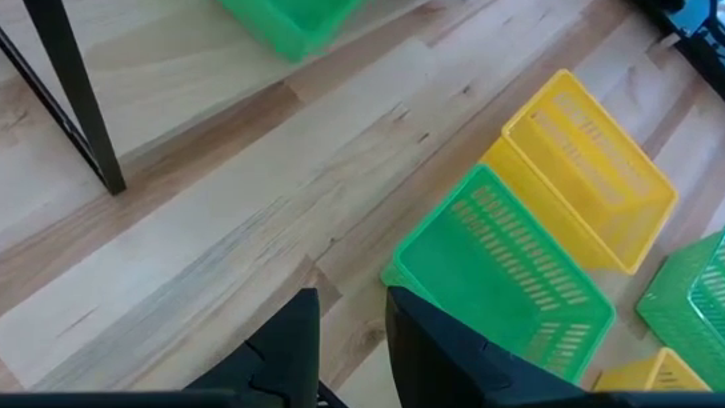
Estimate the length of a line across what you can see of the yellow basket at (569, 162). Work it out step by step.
True size ~ 16.6 cm
Edges: (520, 111), (650, 248)
Size in the image = sqrt((650 - 520)**2 + (248 - 111)**2) = 189 px
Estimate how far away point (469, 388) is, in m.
0.061
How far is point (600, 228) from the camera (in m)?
0.410
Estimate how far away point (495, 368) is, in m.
0.064
